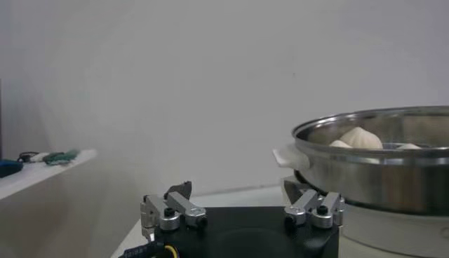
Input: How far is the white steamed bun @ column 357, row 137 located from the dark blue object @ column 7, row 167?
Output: roughly 706 mm
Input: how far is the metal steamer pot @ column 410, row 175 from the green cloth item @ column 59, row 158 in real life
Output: roughly 646 mm
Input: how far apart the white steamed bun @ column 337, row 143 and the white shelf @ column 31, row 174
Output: roughly 590 mm
